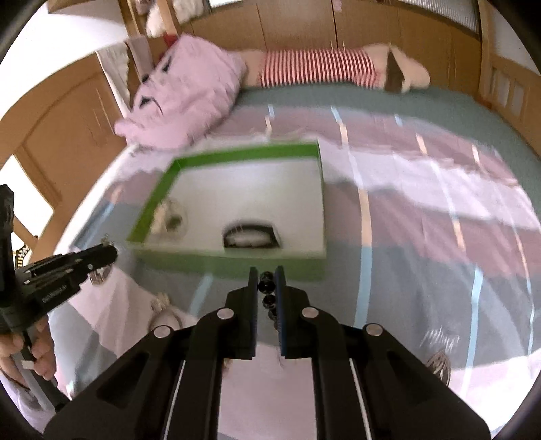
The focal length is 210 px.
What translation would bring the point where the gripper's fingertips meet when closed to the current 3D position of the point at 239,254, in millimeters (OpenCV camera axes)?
(-30, -2, 84)

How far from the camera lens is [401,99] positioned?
57.5cm

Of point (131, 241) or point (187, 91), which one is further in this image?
point (187, 91)

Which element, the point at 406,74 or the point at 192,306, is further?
the point at 406,74

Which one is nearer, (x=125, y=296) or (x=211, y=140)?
(x=125, y=296)

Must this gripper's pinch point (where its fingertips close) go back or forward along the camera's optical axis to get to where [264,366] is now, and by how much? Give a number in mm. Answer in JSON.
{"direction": "forward", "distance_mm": 66}

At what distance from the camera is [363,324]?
0.666 ft

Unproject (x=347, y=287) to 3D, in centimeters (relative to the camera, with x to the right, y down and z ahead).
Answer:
(10.0, 8.3, 23.6)

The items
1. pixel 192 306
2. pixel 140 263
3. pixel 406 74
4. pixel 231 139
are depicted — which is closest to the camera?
pixel 192 306

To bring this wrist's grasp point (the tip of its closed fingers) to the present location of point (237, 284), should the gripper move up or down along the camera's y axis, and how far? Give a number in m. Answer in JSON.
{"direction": "down", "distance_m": 0.049}

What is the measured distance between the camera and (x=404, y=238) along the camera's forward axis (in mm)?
247

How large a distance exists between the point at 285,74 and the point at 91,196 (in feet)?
2.918

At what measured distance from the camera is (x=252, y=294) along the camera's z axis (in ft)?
0.305

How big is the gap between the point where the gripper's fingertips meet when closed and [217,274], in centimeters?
16.1

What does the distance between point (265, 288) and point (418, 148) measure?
18.81 inches

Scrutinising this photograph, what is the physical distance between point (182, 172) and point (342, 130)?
383 mm

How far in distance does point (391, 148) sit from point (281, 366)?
0.458m

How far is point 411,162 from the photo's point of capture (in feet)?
1.146

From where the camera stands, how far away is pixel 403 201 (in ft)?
0.896

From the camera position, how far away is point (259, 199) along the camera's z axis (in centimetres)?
35.4

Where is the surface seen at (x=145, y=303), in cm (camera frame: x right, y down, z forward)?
(-18.8, 12.8, 26.6)

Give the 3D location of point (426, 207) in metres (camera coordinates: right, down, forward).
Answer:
(0.270, -0.021, 0.277)

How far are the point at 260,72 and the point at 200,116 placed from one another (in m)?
0.429

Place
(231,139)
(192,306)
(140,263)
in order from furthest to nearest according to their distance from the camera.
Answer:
(231,139) → (140,263) → (192,306)

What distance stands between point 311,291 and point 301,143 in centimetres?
22.6

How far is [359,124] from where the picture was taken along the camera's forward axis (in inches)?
18.05

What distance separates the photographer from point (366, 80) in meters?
0.664
